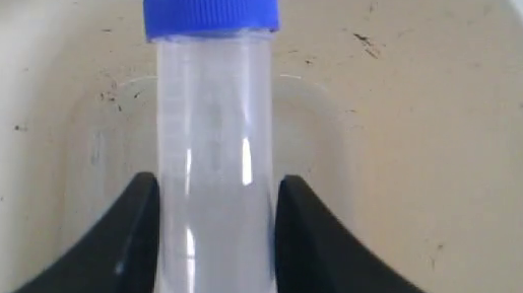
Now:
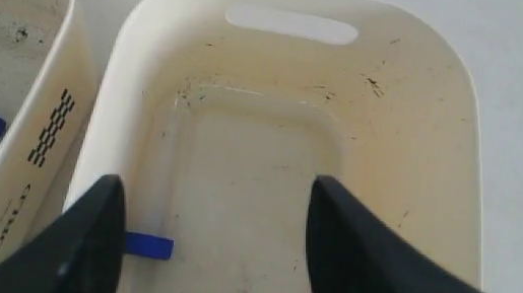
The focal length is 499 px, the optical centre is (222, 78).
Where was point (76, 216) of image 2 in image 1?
on the gripper
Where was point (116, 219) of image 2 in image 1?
on the gripper
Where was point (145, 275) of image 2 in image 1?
out of view
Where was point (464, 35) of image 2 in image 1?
out of view
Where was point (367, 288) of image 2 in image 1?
on the gripper
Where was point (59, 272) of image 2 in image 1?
on the gripper
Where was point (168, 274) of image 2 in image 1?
out of view
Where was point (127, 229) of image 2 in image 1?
on the gripper
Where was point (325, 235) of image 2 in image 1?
on the gripper
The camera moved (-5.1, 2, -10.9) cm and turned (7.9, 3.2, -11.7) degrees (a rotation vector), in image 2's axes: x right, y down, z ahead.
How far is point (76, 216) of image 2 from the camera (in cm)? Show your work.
Match in image 1: it moves with the camera, so can't triangulate
Depth ≈ 9.4 cm
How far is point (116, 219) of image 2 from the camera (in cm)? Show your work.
Match in image 1: it moves with the camera, so can't triangulate
Depth ≈ 10.2 cm
